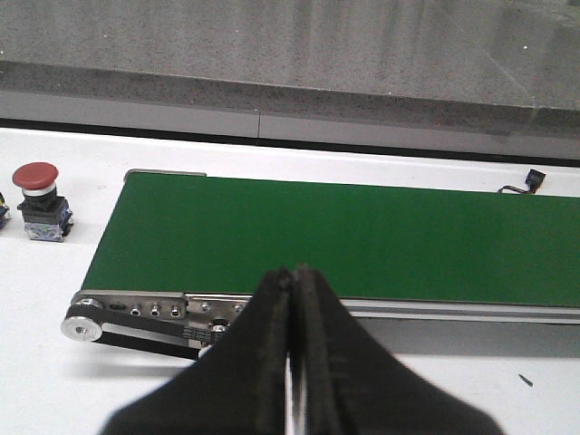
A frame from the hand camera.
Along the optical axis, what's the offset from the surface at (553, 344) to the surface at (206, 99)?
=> Roughly 16.7 centimetres farther from the camera.
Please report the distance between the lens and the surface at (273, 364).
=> Around 7.0 centimetres.
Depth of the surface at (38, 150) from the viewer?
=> Somewhere near 56.9 centimetres.
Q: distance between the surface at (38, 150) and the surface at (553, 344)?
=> I'd say 61.8 centimetres.
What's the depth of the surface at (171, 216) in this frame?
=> I'd say 40.0 centimetres.
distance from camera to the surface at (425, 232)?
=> 41.8 centimetres or so.
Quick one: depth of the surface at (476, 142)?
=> It's roughly 65.5 centimetres from the lens.
